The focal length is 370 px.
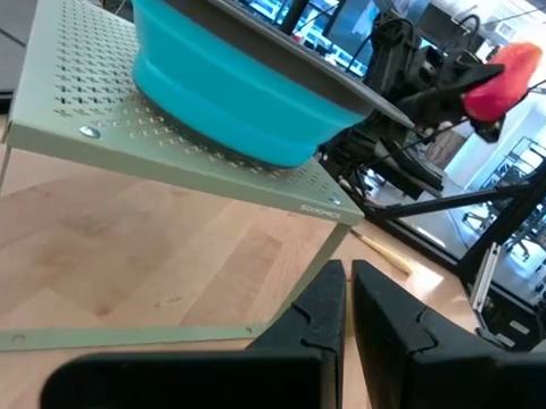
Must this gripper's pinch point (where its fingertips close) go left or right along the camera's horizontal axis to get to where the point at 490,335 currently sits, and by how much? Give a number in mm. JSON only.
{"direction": "right", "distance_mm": 347}

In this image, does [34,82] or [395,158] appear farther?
[395,158]

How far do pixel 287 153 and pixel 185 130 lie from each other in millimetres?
66

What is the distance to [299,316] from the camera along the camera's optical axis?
0.070 metres

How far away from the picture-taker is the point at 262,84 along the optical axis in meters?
0.201

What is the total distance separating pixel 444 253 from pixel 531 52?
47.4 centimetres

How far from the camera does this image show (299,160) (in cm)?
26.8

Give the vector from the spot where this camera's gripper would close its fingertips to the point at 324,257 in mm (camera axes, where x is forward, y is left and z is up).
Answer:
(208, -24, -25)

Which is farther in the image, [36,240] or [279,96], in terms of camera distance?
[36,240]

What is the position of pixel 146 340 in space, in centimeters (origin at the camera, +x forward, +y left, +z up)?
(28.8, 9.5, -10.3)

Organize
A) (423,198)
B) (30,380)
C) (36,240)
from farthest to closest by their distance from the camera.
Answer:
(423,198) → (36,240) → (30,380)

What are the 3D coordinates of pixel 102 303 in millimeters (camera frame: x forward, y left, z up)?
(299, 131, -78)

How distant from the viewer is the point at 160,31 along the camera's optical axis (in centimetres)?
20.4

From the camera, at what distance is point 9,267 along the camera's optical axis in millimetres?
288

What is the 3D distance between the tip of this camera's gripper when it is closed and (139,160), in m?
0.131

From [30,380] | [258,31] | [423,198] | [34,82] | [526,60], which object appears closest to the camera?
[258,31]

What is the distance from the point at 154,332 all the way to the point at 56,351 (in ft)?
0.217

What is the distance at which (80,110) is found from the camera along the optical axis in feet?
0.662

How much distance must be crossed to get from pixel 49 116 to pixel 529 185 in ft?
2.578

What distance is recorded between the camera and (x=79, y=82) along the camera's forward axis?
22.9cm

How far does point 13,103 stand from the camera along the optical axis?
0.583 feet

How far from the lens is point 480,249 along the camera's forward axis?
74.0cm

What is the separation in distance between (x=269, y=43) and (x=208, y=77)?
4.1 cm

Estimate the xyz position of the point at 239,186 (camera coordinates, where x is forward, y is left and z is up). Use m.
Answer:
(0.229, 0.020, 0.011)

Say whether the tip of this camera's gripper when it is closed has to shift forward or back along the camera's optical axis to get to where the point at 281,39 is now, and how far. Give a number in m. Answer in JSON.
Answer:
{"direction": "forward", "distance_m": 0.070}

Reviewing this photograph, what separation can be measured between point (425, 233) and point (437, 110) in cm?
39.3

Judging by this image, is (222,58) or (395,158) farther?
(395,158)
